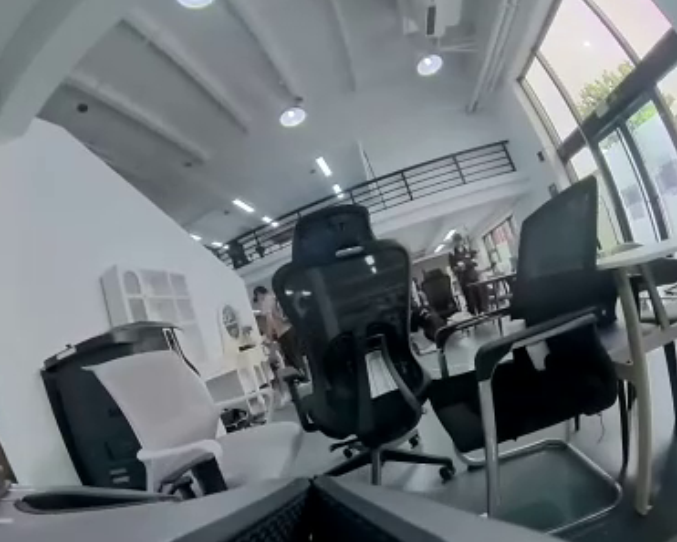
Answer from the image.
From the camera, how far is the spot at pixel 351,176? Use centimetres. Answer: 639 centimeters
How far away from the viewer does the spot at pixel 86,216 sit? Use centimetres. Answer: 221 centimeters
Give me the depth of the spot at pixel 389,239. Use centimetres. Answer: 97 centimeters
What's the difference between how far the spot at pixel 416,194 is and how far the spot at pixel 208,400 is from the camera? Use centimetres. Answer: 470 centimeters
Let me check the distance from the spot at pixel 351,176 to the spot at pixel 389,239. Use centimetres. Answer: 579 centimeters
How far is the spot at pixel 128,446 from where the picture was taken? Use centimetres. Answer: 76 centimeters
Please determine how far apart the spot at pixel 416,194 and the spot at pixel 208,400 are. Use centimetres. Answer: 560 centimeters
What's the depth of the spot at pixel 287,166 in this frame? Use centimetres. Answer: 619 centimeters
